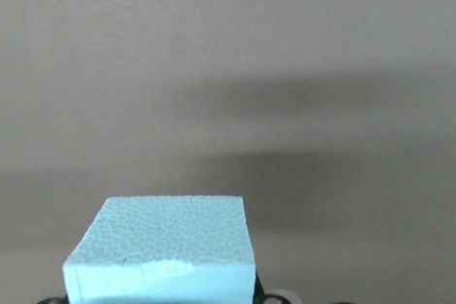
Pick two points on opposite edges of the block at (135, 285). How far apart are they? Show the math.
Physical span ≈ 5.7 cm
Edges: (65, 285), (253, 285)
Apparent span = 253 − 65 = 188 px
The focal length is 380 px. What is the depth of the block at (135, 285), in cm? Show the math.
Depth = focal length × physical span / apparent span = 380 × 5.7 / 188 = 11.5 cm
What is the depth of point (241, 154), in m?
0.307
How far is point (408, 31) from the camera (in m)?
0.274
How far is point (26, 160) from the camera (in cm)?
31.6
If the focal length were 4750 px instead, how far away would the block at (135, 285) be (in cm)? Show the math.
Depth = focal length × physical span / apparent span = 4750 × 5.7 / 188 = 144.0 cm
